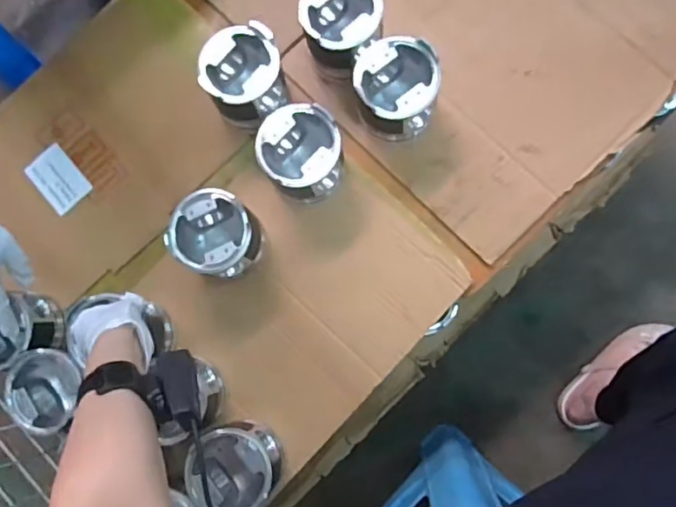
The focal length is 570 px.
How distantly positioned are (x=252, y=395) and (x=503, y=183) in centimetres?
42.0

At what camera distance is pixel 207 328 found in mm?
742

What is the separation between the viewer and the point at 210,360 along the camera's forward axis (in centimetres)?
73.6

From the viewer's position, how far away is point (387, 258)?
2.413 feet

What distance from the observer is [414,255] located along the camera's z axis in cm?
73.5

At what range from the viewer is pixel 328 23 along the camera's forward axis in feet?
2.42

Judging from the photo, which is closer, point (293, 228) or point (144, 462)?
point (144, 462)

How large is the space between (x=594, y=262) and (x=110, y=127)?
84.0cm

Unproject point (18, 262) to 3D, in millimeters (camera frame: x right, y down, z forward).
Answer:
(-366, 11, 644)

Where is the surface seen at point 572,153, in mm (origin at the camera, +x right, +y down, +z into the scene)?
(296, -125, 736)

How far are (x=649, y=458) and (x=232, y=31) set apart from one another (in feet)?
2.10

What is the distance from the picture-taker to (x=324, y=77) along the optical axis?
0.78 m

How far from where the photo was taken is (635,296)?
1028mm

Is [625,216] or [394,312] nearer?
[394,312]

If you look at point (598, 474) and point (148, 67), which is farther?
point (148, 67)

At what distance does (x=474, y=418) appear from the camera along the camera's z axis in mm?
1006

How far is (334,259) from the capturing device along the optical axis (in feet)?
2.42

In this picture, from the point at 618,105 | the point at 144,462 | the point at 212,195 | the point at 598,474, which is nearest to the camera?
the point at 144,462

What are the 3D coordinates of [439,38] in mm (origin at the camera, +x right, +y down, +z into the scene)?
(133, -283, 772)

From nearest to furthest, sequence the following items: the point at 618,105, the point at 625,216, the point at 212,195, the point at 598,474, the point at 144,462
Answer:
the point at 144,462 < the point at 598,474 < the point at 212,195 < the point at 618,105 < the point at 625,216

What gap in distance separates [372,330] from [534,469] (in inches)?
17.16

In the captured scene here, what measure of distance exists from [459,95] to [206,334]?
17.93 inches

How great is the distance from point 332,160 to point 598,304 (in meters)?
0.63
